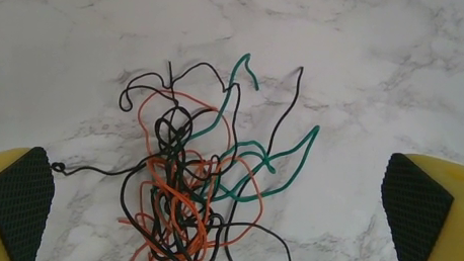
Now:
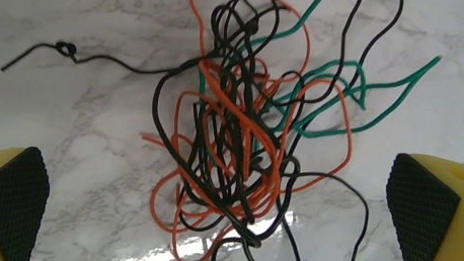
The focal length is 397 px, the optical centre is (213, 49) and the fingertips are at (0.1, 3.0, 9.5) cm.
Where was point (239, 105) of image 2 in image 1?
[179, 185]
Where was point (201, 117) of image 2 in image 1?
[154, 199]
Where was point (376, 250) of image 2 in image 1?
out of view
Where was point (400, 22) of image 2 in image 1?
[304, 102]
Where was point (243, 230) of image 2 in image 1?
out of view
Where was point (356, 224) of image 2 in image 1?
out of view
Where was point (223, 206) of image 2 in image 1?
[175, 257]
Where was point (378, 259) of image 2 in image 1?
out of view
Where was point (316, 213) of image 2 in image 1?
out of view
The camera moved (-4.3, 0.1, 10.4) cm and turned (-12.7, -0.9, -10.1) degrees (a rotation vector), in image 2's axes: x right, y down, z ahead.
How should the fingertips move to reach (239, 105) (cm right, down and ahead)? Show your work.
Same point in image 1: (179, 185)
Lens distortion: small
Corrected for the turn = (179, 185) rotated by (12.7, 0.9, 10.1) degrees = (172, 85)
Disparity in x = 172 - 239 = -67 px
Pixels from centre = 172 - 213 = -41 px
Depth = (focal length * move right - pixels from centre * move ahead) / disparity = (397 * (-4.3) - (-41) * 10.4) / (-67) = (-1707.1 - (-426.4)) / (-67) = -1280.7 / (-67) = 19.1 cm
Right of the camera = (x - centre x) * depth / focal length = (239 - 213) * 19.1 / 397 = 1.3 cm
Down from the camera = (y - centre y) * depth / focal length = (105 - 49) * 19.1 / 397 = 2.7 cm
Offset = (right, down, depth) - fingertips = (1.3, 2.7, 19.1) - (0.1, 3.0, 9.5) = (1.2, -0.3, 9.6) cm
Would closing now pinch that exact spot? no
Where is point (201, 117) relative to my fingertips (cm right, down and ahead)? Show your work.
Same point in image 1: (154, 199)
Lens distortion: small
Corrected for the turn = (154, 199) rotated by (12.7, 0.9, 10.1) degrees = (147, 94)
Disparity in x = 147 - 201 = -54 px
Pixels from centre = 147 - 213 = -66 px
Depth = (focal length * move right - pixels from centre * move ahead) / disparity = (397 * (-4.3) - (-66) * 10.4) / (-54) = (-1707.1 - (-686.4)) / (-54) = -1020.7 / (-54) = 18.9 cm
Right of the camera = (x - centre x) * depth / focal length = (201 - 213) * 18.9 / 397 = -0.6 cm
Down from the camera = (y - centre y) * depth / focal length = (117 - 49) * 18.9 / 397 = 3.2 cm
Offset = (right, down, depth) - fingertips = (-0.6, 3.2, 18.9) - (0.1, 3.0, 9.5) = (-0.7, 0.2, 9.4) cm
Would closing now pinch that exact spot? no
